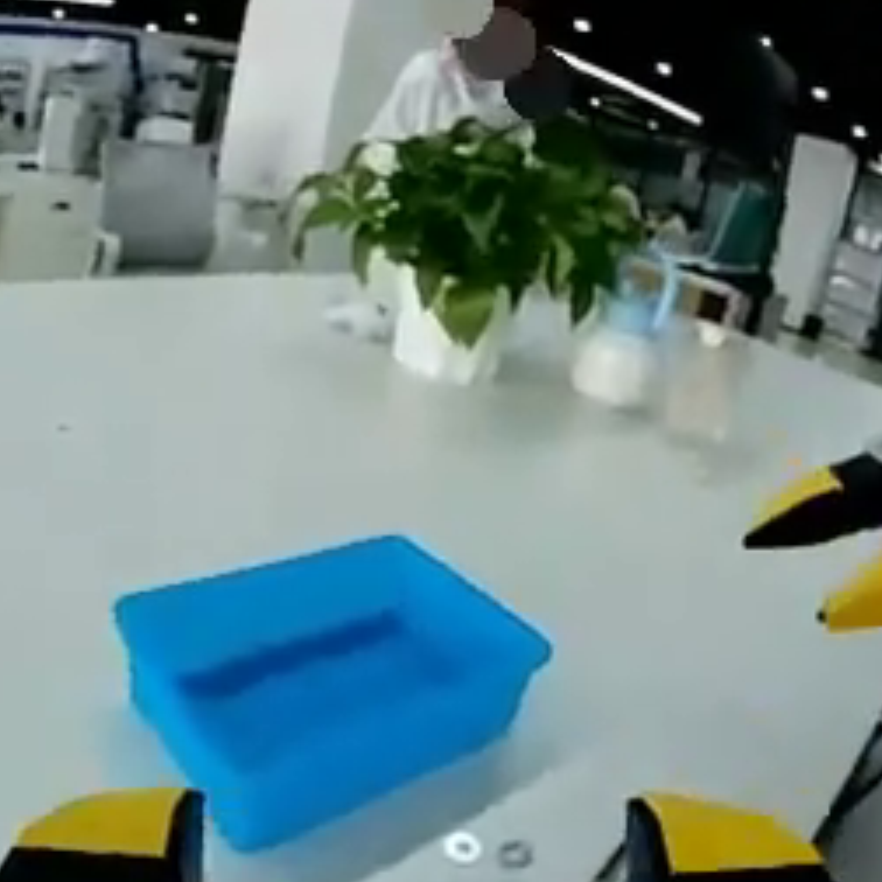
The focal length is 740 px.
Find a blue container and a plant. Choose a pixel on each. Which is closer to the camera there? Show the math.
Blue container: pixel (306, 684), depth ≈ 34.8 cm
Plant: pixel (495, 218), depth ≈ 73.7 cm
Comparison: 34.8 < 73.7
Closer: blue container
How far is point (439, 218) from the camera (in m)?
0.753
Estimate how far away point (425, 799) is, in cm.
29.5
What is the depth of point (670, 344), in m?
0.814
